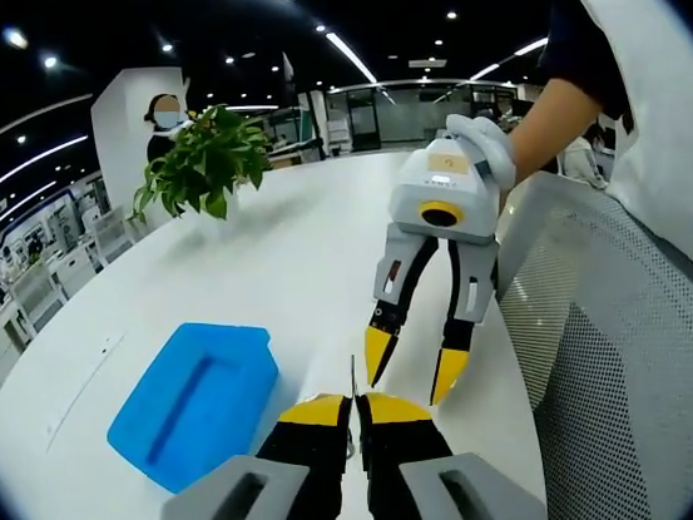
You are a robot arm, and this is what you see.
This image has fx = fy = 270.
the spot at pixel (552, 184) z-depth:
240 millimeters.
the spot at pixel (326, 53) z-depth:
3676 millimeters.
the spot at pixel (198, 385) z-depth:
233 millimeters.
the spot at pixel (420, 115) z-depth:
4945 millimeters.
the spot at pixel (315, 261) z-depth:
443 millimeters.
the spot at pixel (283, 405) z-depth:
209 millimeters.
